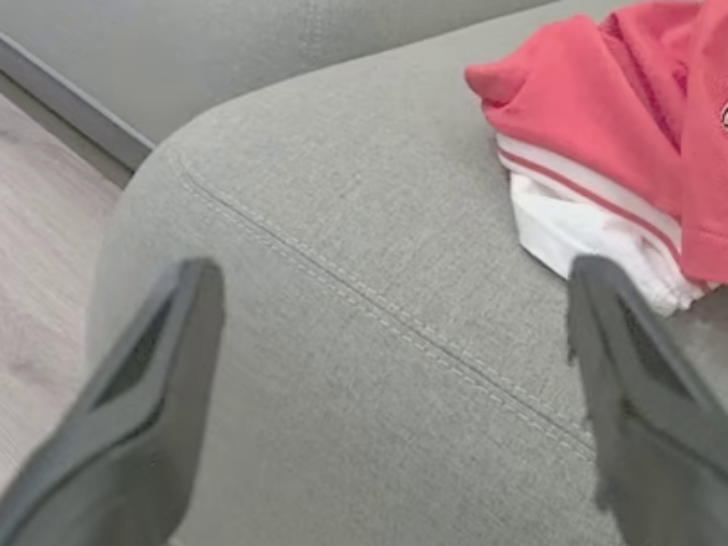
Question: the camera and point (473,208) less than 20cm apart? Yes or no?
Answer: no

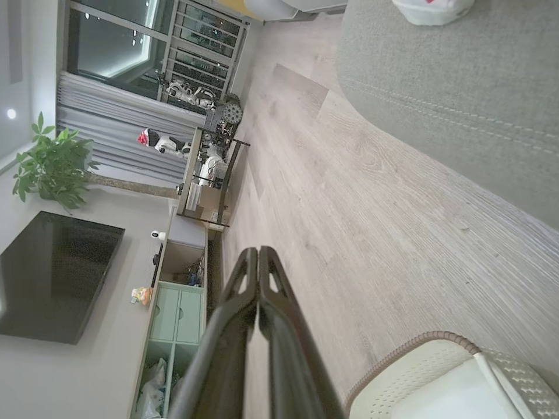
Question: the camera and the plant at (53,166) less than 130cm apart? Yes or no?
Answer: no

